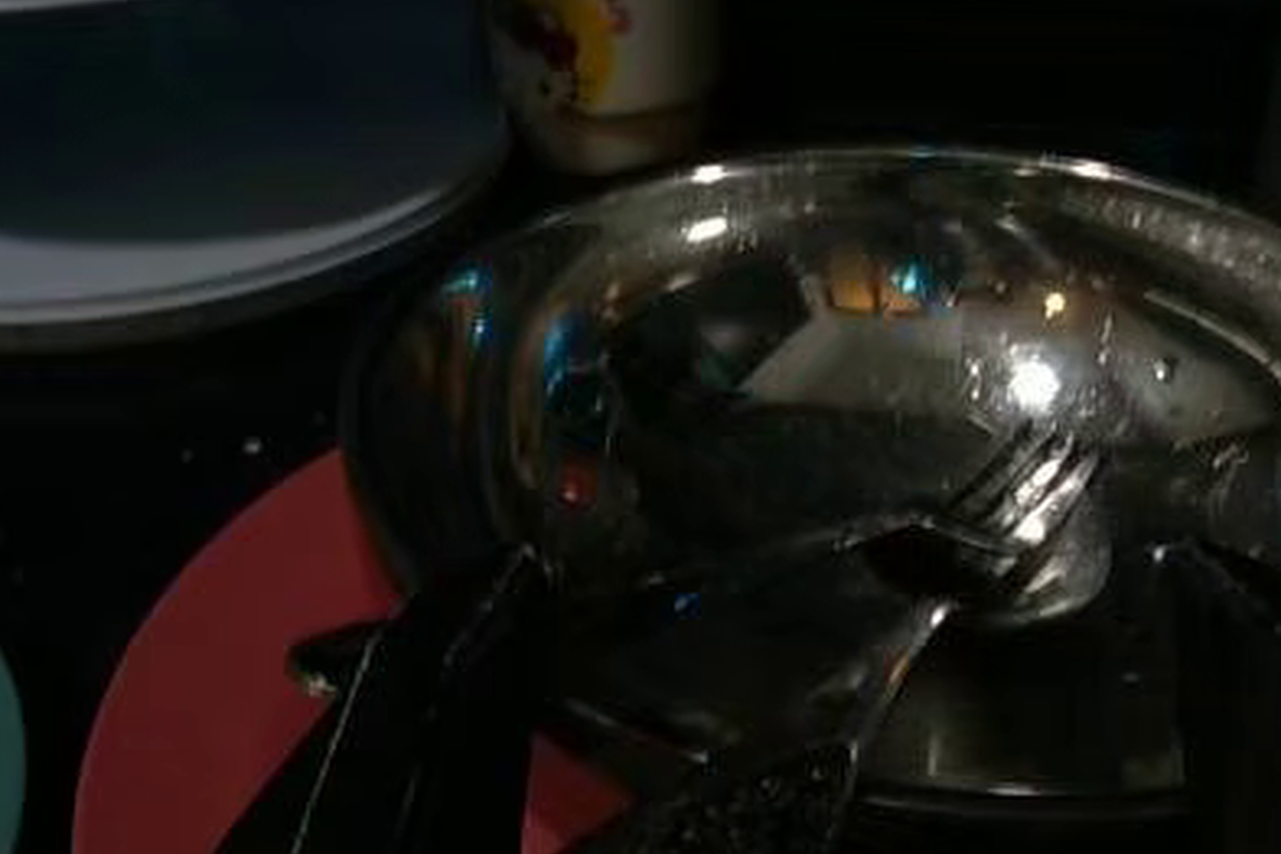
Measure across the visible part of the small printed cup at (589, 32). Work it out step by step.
Real span ~ 7.6 cm
Edges: (490, 32), (715, 32)
Span in pixels = 715 - 490 = 225 px
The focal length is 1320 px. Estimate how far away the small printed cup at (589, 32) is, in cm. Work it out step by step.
Depth = focal length * real span / span in pixels = 1320 * 7.6 / 225 = 44.6 cm
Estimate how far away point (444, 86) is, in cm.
45.3
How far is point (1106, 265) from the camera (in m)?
0.234
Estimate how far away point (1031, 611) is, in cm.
17.1
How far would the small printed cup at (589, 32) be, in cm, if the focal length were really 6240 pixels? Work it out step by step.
Depth = focal length * real span / span in pixels = 6240 * 7.6 / 225 = 210.8 cm
